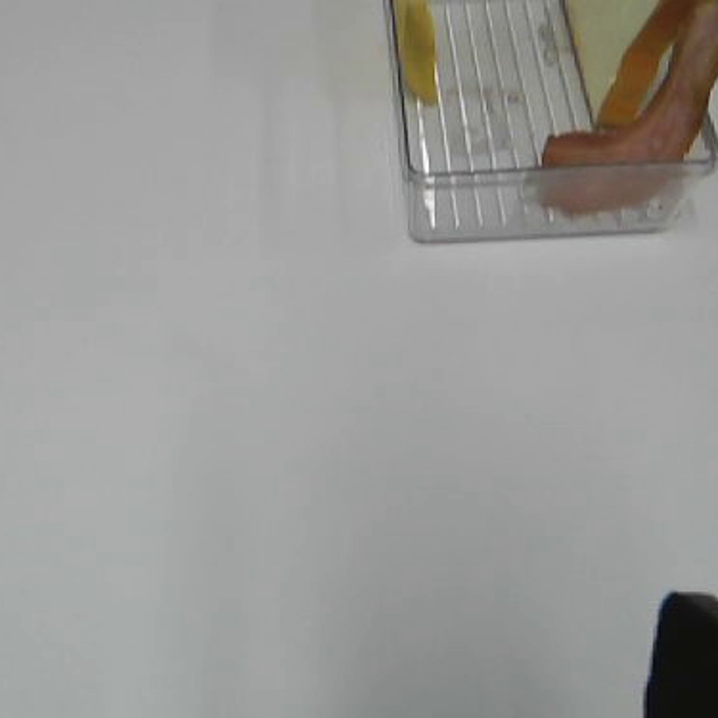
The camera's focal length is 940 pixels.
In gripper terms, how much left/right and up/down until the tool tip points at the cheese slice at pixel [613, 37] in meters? right by 0.168 m, then up by 0.081 m
